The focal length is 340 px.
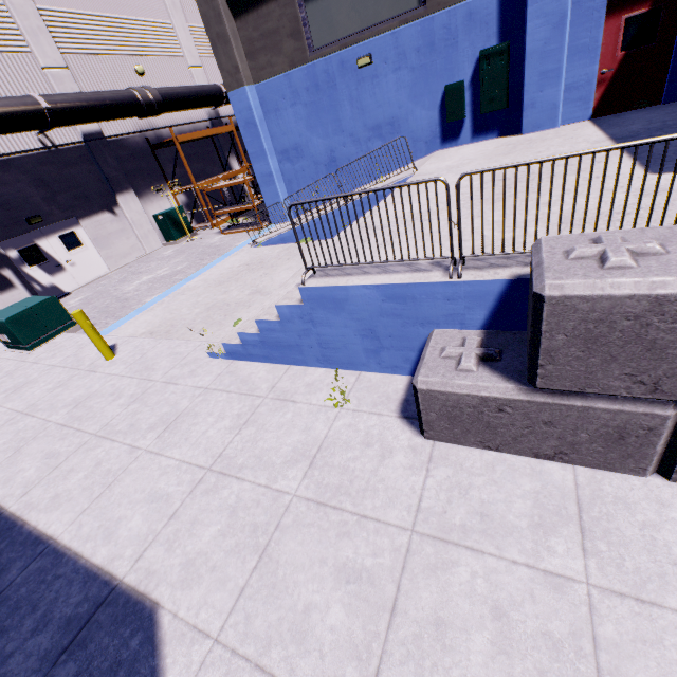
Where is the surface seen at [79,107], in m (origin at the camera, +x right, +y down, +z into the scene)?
(-9.91, -8.86, 12.98)

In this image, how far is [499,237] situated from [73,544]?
6.07m

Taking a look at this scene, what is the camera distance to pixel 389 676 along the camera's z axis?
7.36ft

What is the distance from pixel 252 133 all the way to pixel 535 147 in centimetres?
1031

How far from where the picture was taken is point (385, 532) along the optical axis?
9.86 ft

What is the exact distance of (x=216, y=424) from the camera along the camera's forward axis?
4.76 m

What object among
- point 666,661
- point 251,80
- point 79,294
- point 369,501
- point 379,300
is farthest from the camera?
point 79,294

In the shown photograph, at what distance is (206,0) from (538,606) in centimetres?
1701

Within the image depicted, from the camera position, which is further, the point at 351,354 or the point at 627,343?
the point at 351,354

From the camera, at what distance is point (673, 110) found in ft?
26.0

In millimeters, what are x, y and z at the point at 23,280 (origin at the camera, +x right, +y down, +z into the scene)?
(-12013, -2201, 12922)

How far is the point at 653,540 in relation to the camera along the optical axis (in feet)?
8.21

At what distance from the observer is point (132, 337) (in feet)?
26.6

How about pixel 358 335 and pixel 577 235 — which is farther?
pixel 358 335

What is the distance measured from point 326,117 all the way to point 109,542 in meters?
13.7

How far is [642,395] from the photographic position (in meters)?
2.46

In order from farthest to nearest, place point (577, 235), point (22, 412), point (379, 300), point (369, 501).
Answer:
point (22, 412)
point (379, 300)
point (369, 501)
point (577, 235)

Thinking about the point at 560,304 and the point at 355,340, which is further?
the point at 355,340

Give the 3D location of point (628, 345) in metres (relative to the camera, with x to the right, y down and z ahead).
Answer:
(1.97, 0.05, 2.30)

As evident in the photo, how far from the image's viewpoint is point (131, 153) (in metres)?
16.3

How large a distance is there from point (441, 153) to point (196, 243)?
11595mm

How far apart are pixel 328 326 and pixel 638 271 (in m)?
3.27

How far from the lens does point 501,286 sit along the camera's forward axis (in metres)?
3.42
